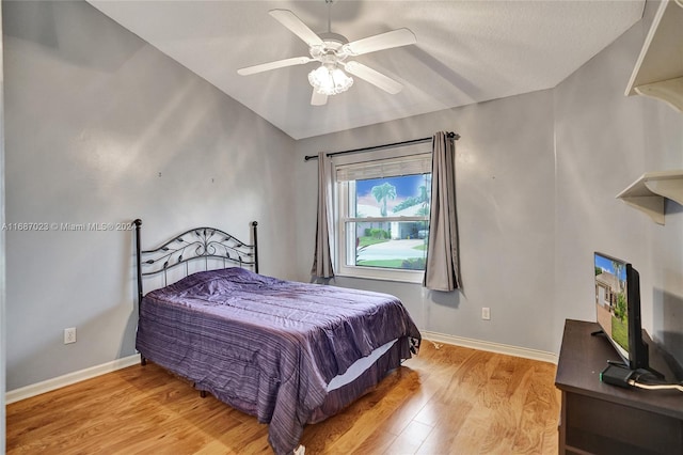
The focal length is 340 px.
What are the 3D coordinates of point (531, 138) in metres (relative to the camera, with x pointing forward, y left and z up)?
(2.99, -1.69, 0.79)

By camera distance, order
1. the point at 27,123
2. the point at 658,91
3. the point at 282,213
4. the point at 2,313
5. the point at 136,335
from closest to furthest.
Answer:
the point at 658,91 → the point at 2,313 → the point at 27,123 → the point at 136,335 → the point at 282,213

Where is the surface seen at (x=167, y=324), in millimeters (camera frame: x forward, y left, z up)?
(2646, 1371, -759)

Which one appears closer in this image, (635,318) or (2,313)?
(635,318)

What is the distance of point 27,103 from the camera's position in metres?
2.43

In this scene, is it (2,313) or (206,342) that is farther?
(206,342)

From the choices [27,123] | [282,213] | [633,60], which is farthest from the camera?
[282,213]

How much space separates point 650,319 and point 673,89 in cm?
121

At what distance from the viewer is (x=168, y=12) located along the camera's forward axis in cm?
266

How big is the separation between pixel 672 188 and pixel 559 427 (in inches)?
36.3

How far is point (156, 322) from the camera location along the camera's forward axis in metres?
2.75

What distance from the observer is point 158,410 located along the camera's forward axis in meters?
2.23

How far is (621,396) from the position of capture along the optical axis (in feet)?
3.68

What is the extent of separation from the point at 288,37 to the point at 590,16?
2103 millimetres

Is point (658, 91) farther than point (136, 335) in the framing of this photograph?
No

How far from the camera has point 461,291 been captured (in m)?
3.37

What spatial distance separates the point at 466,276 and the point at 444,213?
0.66 m

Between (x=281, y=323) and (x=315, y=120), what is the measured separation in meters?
2.71

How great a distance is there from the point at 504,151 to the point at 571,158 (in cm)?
56

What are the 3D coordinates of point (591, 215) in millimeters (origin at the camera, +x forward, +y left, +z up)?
(2512, -1866, 92)

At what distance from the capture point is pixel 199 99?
137 inches

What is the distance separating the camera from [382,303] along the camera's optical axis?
264 centimetres

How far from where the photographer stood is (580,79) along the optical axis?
8.54 feet
